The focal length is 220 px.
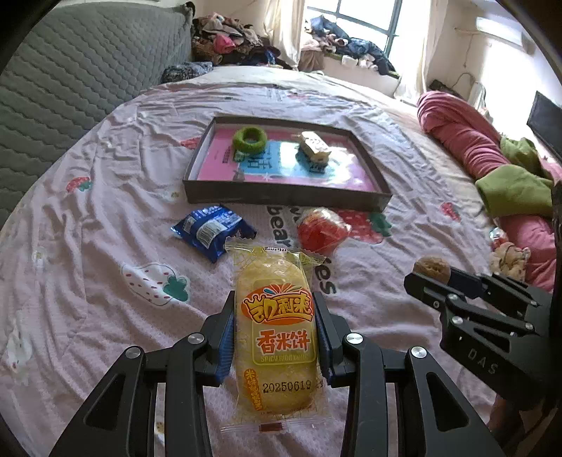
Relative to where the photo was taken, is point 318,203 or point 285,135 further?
point 285,135

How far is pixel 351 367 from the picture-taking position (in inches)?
2.64

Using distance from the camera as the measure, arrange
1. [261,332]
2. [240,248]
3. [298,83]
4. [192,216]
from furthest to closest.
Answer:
[298,83], [192,216], [240,248], [261,332]

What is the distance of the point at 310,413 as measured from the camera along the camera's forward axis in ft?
0.254

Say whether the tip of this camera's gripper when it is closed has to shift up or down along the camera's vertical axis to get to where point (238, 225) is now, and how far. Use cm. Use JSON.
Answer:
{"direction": "up", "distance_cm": 5.2}

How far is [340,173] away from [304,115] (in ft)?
0.844

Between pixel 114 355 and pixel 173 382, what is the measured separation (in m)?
0.152

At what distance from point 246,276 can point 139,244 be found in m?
0.177

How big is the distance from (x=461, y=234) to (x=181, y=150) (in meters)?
0.557

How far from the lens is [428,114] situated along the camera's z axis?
641 millimetres

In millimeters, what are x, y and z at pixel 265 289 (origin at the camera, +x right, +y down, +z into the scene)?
(-6, 23, 102)

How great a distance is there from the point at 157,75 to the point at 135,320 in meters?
1.201

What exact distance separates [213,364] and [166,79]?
4.266ft

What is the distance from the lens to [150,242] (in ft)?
0.721

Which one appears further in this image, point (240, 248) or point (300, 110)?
point (300, 110)

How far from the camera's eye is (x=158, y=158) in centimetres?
33.0

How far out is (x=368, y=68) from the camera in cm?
191.0

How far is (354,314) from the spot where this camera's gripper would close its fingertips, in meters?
0.103

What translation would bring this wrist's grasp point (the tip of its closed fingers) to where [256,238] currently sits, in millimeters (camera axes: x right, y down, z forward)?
(-24, -38, 124)

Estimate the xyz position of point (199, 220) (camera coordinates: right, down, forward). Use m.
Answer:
(-0.087, -0.022, 0.229)

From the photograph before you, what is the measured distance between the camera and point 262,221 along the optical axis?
0.896 feet

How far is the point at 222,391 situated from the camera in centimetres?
13.6

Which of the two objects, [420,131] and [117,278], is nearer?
[117,278]

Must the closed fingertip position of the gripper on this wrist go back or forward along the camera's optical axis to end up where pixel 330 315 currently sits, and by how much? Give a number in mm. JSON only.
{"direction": "back", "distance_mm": 33}

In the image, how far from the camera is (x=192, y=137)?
1.254ft

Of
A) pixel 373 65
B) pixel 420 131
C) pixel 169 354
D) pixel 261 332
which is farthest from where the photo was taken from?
pixel 373 65

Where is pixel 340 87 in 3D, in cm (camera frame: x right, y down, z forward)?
(37.2, -91.8, 102.0)
